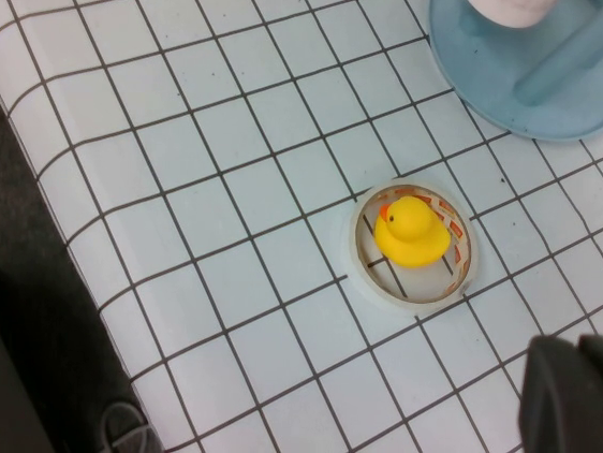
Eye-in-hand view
**Question:** How wide should I open the fingers to get around the yellow duck near (410, 233)? Say it as you would aloud.
**Answer:** Four centimetres.

